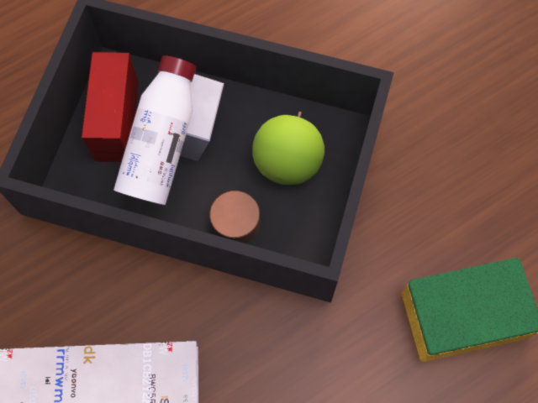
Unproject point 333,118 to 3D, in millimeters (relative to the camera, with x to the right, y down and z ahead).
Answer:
(63, -81, 733)

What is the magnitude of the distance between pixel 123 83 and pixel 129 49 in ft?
0.254

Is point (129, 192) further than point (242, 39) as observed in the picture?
No

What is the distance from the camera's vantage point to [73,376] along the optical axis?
63.2cm

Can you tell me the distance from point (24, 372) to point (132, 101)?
10.49 inches

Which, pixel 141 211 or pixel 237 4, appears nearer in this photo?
pixel 141 211

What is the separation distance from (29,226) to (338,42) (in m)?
0.354

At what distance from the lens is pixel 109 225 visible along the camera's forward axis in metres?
0.645

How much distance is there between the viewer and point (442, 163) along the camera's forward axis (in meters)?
0.719

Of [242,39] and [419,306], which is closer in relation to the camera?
[419,306]

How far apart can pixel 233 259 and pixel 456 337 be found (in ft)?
0.643

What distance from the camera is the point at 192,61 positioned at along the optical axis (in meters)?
0.736

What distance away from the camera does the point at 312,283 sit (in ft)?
2.062

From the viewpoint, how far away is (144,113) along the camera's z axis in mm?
615

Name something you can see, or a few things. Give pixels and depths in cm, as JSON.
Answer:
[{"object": "sponge", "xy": [471, 309], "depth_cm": 62.7}, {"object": "cylinder", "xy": [235, 217], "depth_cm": 67.2}]

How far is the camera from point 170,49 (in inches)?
28.60

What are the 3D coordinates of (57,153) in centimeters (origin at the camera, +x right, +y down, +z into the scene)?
(-20.3, -4.6, 72.1)

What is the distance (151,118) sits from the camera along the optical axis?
611 millimetres
